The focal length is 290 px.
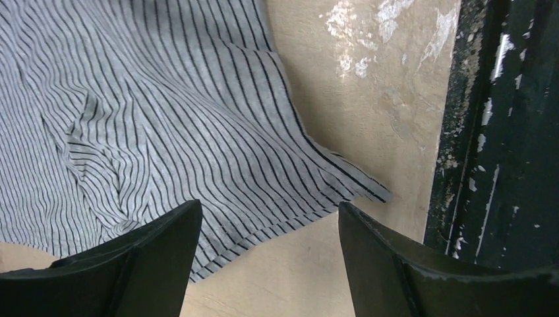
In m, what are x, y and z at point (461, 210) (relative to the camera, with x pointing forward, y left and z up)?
(0.142, -0.090, -0.025)

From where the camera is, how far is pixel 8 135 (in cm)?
23.5

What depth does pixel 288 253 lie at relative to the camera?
7.28 inches

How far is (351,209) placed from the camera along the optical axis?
0.414 feet

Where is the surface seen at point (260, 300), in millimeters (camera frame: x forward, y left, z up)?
(204, 16, -102)

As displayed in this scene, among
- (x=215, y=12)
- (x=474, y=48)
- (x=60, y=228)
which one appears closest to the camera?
(x=474, y=48)

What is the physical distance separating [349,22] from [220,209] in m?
0.132

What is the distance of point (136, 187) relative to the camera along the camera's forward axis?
20.0cm

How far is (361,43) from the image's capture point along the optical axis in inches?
5.37

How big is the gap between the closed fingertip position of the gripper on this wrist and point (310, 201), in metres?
0.028

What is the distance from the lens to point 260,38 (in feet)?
0.488

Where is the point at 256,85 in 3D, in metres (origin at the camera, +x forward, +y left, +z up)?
(0.149, 0.014, 0.039)

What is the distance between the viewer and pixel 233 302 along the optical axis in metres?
0.214

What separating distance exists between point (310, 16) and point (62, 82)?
0.592 ft

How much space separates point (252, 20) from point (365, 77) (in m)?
0.065

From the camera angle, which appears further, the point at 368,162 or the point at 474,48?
the point at 368,162

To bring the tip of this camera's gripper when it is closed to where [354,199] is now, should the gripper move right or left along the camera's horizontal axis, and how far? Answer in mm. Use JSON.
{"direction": "right", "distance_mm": 46}

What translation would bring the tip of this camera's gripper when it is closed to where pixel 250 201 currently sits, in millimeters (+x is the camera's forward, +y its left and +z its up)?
(29, 13, -1)

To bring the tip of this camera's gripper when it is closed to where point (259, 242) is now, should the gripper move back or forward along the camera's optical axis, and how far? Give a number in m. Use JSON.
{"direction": "forward", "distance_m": 0.040}

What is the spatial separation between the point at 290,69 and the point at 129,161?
12.9cm

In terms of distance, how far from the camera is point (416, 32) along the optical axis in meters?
0.128

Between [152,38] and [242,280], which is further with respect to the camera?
[242,280]

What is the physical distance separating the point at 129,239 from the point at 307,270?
0.122 m

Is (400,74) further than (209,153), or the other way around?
(209,153)

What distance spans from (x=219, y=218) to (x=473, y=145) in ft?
0.491

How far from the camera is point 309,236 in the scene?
0.176 metres

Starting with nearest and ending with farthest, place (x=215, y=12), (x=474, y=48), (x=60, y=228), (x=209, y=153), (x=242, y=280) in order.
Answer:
(x=474, y=48) → (x=215, y=12) → (x=209, y=153) → (x=242, y=280) → (x=60, y=228)
